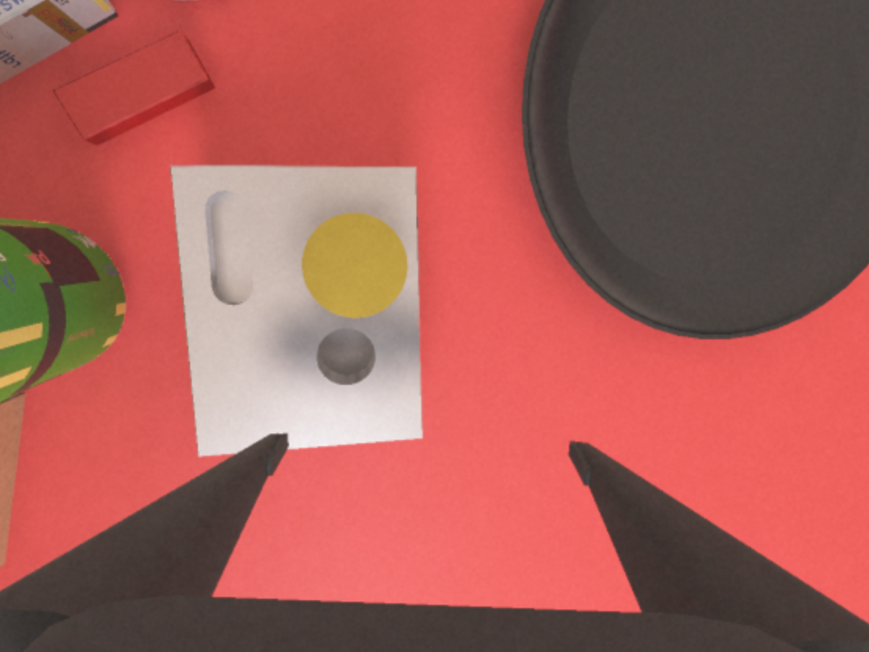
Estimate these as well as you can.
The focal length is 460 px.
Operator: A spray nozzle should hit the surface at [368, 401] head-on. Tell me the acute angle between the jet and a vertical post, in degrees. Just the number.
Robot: 0
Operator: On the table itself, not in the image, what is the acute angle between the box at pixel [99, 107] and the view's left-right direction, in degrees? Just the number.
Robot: 27
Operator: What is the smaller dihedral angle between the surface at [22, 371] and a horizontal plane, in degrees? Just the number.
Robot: 89
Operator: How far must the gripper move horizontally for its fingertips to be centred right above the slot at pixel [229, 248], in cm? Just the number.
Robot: 8.8
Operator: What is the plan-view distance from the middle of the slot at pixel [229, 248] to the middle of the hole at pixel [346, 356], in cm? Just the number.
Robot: 6.2
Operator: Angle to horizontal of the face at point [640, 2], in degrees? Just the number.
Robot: 0
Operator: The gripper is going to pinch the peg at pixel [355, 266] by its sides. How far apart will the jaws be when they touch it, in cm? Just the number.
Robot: 3.4
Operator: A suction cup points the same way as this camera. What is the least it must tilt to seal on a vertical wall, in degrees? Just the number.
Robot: 76
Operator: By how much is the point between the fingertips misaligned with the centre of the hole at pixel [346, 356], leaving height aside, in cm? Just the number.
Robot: 2.7
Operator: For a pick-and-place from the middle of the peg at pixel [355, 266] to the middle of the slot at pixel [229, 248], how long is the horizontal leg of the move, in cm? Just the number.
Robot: 4.8
